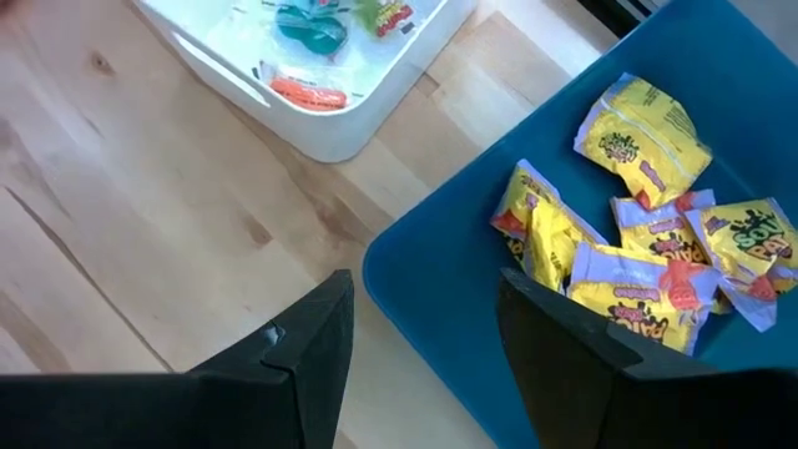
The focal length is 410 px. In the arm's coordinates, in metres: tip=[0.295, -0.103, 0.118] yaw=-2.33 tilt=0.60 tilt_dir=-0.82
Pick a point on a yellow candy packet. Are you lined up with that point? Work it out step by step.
Yellow candy packet: at (541, 228)
Spot straight below the gripper: (406, 308)
Gap right in the picture ~ 0.070 m
Gap up in the picture ~ 0.040 m
Picture right, in the arm's axes = (cos(yaw), sin(yaw)) = (cos(-2.33), sin(-2.33)) = (-0.688, -0.725)
Picture up, in the arm's axes = (-sin(yaw), cos(yaw)) = (0.725, -0.688)
Move = gap right * picture right + gap up * picture up = 0.070 * (-0.688, -0.725) + 0.040 * (0.725, -0.688) = (-0.019, -0.078) m
Target = tip + move = (0.295, -0.103) + (-0.019, -0.078) = (0.276, -0.181) m
Distance to move = sqrt((-0.019)**2 + (-0.078)**2) = 0.080 m
Lined up (within 0.02 m)? 0.080 >= 0.02, so no
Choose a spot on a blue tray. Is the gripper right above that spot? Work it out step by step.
Blue tray: at (696, 50)
Spot straight below the gripper: (406, 308)
Gap right in the picture ~ 0.176 m
Gap up in the picture ~ 0.153 m
Picture right, in the arm's axes = (cos(yaw), sin(yaw)) = (cos(-2.33), sin(-2.33)) = (-0.688, -0.725)
Picture up, in the arm's axes = (-sin(yaw), cos(yaw)) = (0.725, -0.688)
Move = gap right * picture right + gap up * picture up = 0.176 * (-0.688, -0.725) + 0.153 * (0.725, -0.688) = (-0.010, -0.233) m
Target = tip + move = (0.295, -0.103) + (-0.010, -0.233) = (0.285, -0.336) m
Distance to move = sqrt((-0.010)**2 + (-0.233)**2) = 0.233 m
Lined up (within 0.02 m)? 0.233 >= 0.02, so no
